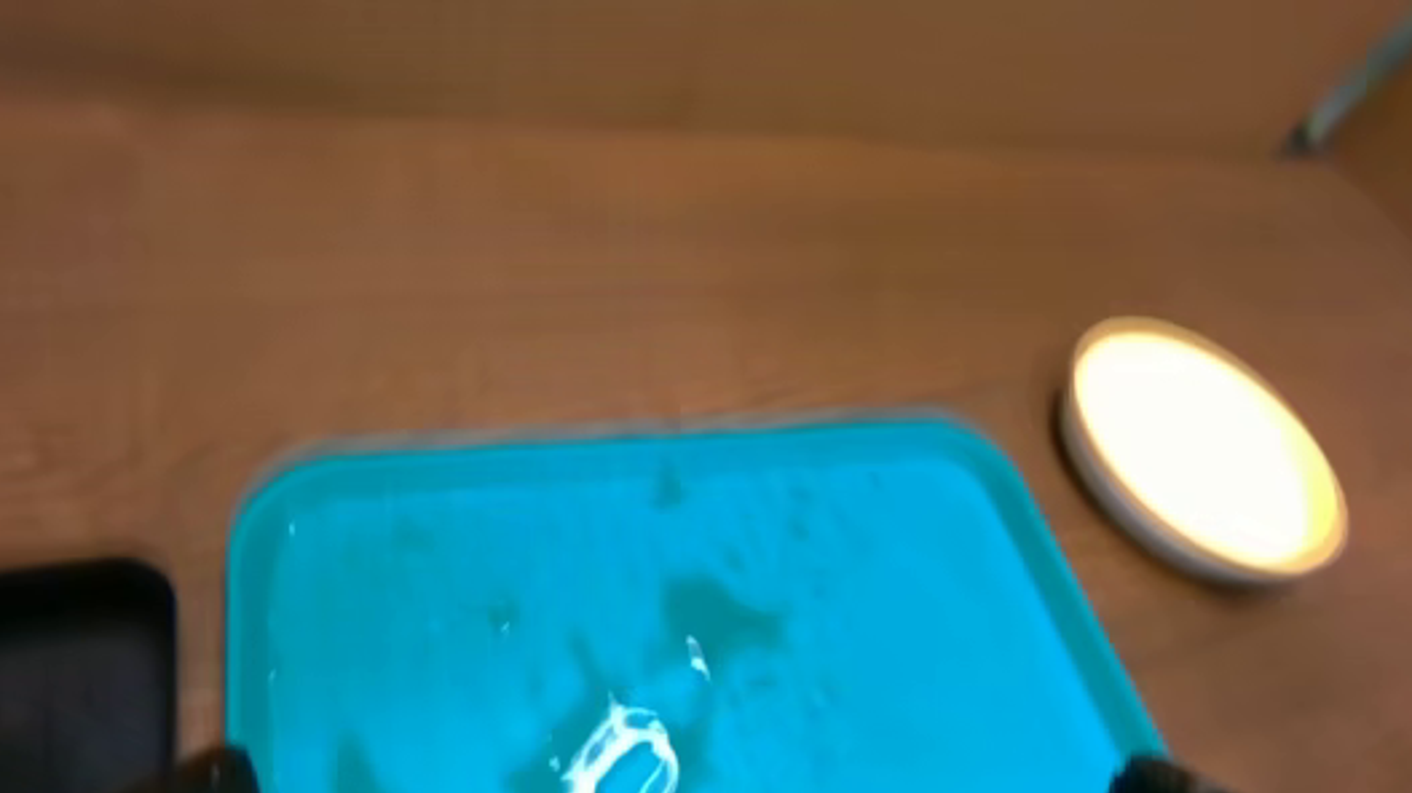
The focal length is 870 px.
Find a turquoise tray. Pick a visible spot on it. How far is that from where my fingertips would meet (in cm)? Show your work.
Where the fingertips would meet: pixel (675, 792), depth ≈ 9.5 cm
Turquoise tray: pixel (684, 705), depth ≈ 38.6 cm
Ahead = object depth − fingertip depth = 38.6 − 9.5 = 29.1 cm
Right of the fingertips ≈ 0.1 cm
Down from the fingertips ≈ 6.4 cm
Total distance = √(ahead² + right² + down²) = √(29.1² + 0.1² + 6.4²) = 29.8 cm
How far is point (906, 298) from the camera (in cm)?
59.2
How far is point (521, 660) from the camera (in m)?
0.378
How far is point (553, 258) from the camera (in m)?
0.527
